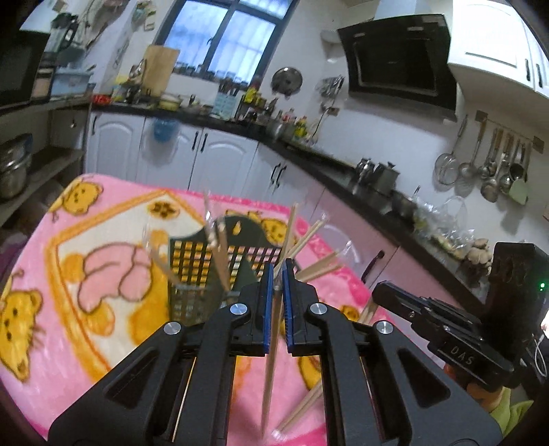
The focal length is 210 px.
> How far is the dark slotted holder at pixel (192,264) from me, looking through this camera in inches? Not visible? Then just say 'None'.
10.6 inches
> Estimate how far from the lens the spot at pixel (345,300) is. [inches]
16.9 inches
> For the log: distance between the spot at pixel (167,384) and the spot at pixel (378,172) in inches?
46.3 inches
